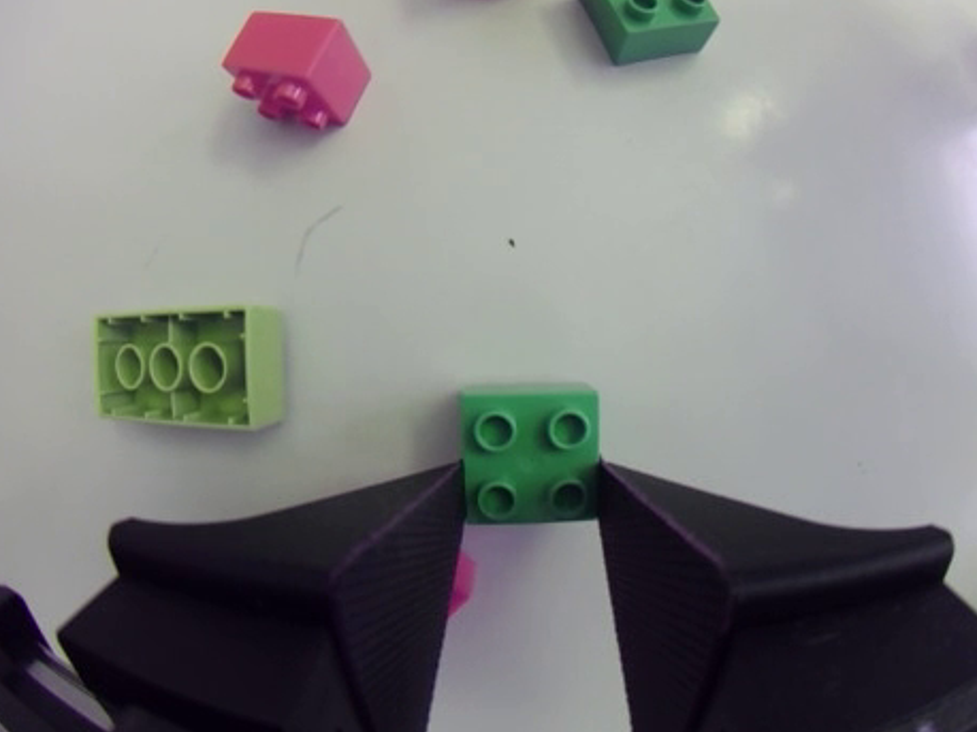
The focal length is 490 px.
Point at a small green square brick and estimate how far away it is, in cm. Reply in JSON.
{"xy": [532, 451], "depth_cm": 10.7}
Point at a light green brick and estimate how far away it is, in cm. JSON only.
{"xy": [190, 368], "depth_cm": 10.5}
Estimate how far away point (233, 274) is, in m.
0.126
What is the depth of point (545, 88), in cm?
12.7
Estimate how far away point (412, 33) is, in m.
0.126
